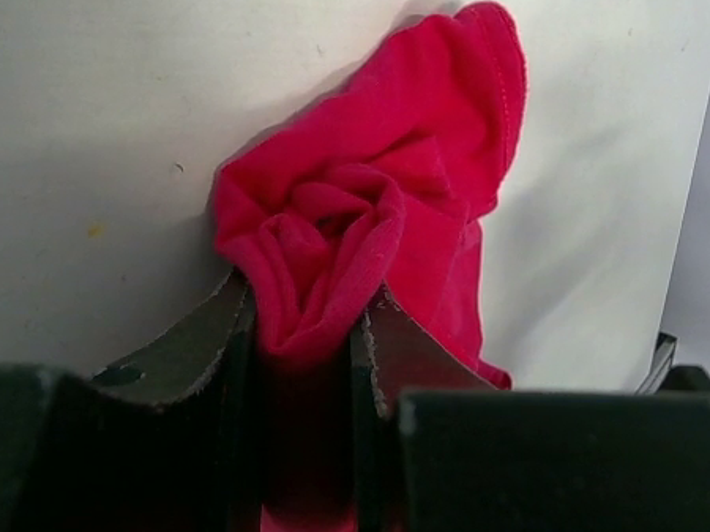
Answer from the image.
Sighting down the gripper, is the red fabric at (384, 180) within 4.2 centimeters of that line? Yes.
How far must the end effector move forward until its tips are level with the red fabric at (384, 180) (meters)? 0.017
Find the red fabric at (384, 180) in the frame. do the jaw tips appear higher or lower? Lower.
